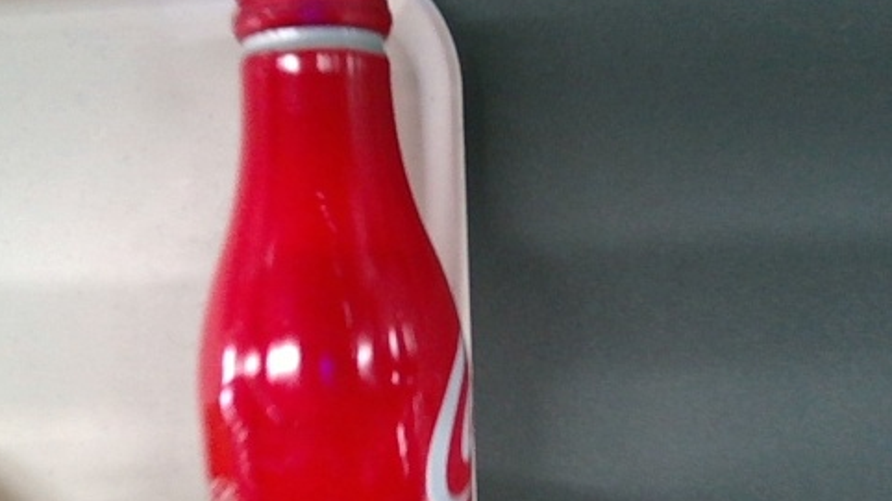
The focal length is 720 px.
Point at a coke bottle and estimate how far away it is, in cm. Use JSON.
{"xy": [334, 357], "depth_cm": 11.0}
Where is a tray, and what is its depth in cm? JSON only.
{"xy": [10, 130], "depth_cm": 17.7}
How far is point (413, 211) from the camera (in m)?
0.121
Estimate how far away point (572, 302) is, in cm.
17.5
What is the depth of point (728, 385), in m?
0.175
